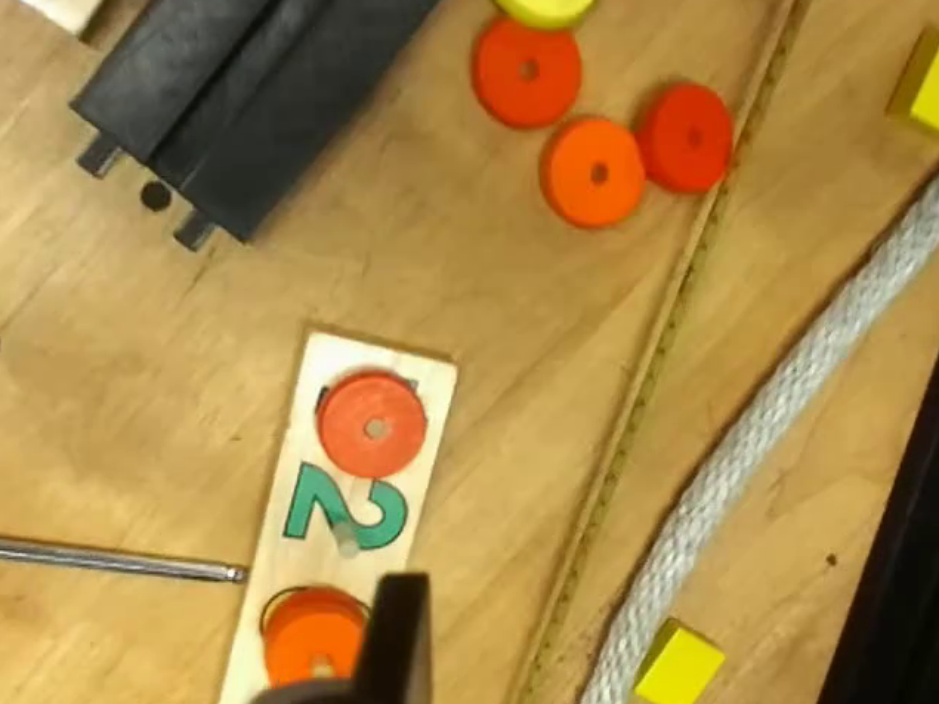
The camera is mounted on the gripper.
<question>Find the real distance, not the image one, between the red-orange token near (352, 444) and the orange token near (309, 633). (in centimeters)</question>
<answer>about 6.7 cm</answer>
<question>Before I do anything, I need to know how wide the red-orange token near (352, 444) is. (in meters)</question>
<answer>about 0.036 m</answer>
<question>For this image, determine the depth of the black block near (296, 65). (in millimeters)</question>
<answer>about 331 mm</answer>
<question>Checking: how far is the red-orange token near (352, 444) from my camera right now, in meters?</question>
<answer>about 0.365 m</answer>
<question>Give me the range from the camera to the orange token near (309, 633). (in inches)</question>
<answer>about 14.6 in</answer>
